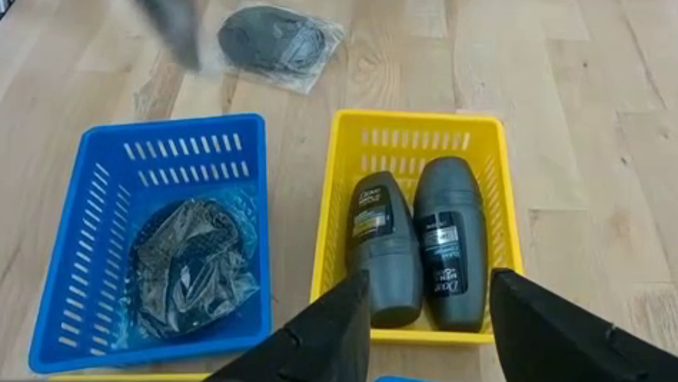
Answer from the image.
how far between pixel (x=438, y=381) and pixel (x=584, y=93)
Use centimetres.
about 28.3 cm
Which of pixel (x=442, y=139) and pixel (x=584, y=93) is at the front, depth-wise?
pixel (x=442, y=139)
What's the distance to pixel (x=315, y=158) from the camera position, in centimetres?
about 36.6 cm
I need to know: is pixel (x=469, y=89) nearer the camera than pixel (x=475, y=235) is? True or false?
false
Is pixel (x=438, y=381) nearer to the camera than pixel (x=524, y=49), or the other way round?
pixel (x=438, y=381)
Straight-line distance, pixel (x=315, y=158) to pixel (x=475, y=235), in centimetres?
about 14.5 cm
